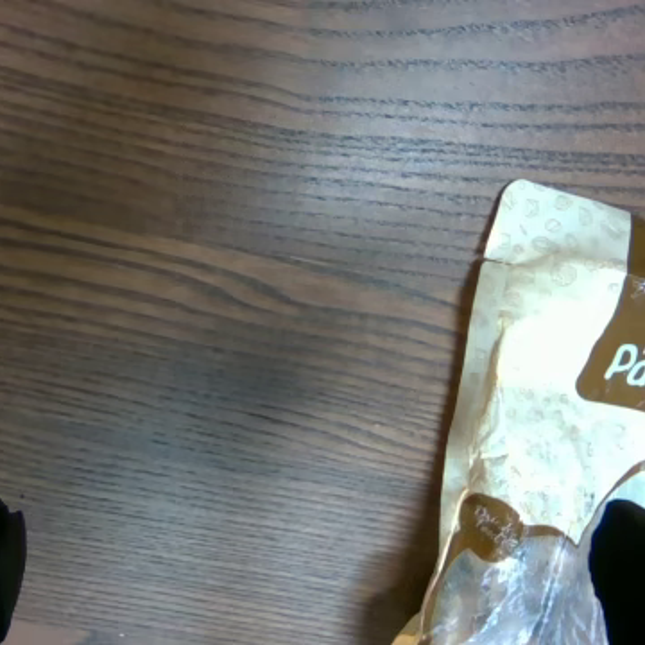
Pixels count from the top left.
[request] Fingertips: closer than 10 inches to the pouch at pixel (631, 430)?
A: Yes
B: No
[reply] A
